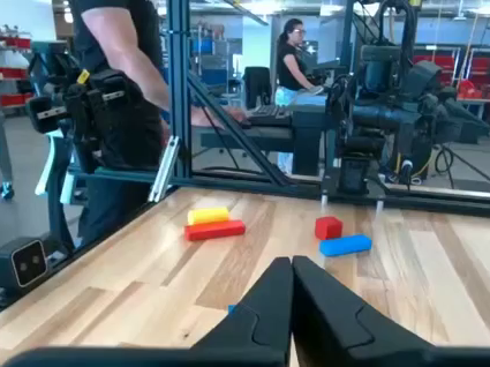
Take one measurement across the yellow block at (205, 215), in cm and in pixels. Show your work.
Real size ≈ 6.5 cm
Endpoints: (188, 217), (229, 213)
Apparent size = √((229 - 188)² + (217 - 213)²) = 41 px
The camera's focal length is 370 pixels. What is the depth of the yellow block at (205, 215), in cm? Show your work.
Depth = focal length · real size / apparent size = 370 · 6.5 / 41 = 58.7 cm
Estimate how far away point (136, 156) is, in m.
0.919
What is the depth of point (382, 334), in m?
0.062
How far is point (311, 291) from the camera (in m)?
0.081
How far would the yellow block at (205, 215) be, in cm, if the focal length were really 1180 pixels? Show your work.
Depth = focal length · real size / apparent size = 1180 · 6.5 / 41 = 187.1 cm
